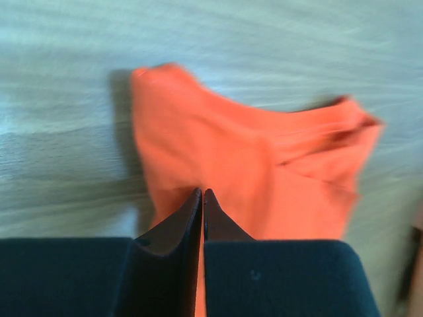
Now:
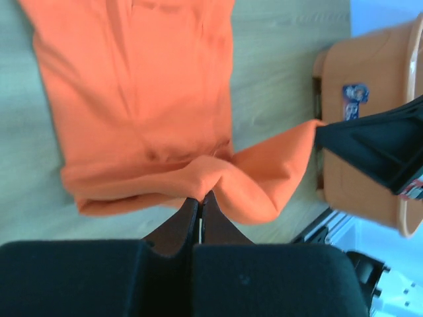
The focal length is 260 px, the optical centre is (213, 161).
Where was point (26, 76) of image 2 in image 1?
hidden
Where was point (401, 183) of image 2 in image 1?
out of view
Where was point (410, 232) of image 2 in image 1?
out of view
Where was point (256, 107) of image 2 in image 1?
hidden
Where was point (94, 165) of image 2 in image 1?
out of view
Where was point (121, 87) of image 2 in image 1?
hidden
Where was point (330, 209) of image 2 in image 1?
out of view
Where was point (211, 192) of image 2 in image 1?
moved
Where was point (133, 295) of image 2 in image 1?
on the gripper
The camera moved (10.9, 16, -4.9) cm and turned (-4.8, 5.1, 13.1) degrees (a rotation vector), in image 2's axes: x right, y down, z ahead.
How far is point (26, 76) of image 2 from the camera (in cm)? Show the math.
Same point in image 1: hidden, so can't triangulate
Estimated depth ≈ 21.6 cm
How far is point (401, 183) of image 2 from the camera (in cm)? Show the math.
Same point in image 1: out of view, so can't triangulate
Estimated depth ≈ 21.4 cm
